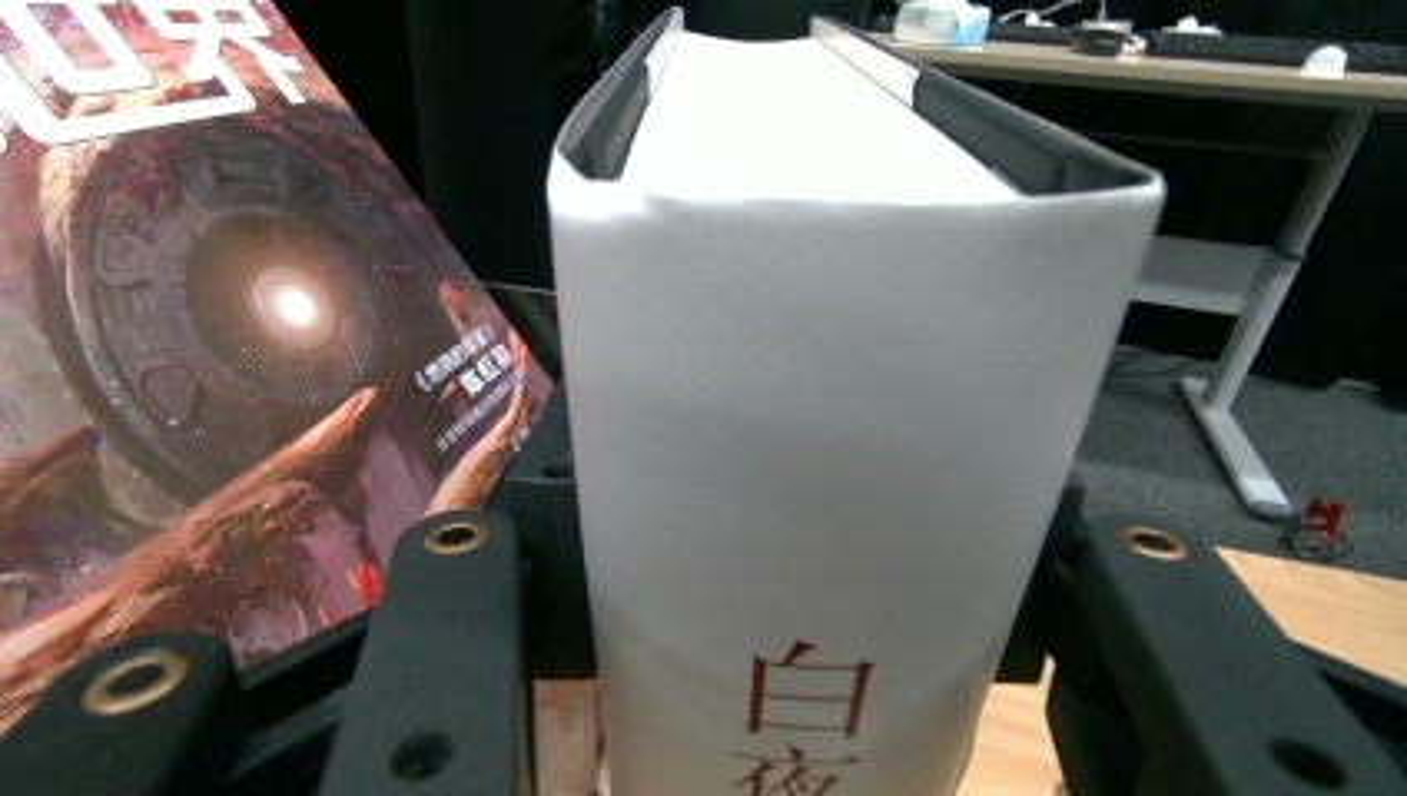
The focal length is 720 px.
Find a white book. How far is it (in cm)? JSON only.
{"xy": [831, 412], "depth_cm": 5.5}
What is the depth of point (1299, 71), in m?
1.035
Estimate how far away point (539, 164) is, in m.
1.317
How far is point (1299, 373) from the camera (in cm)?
178.1
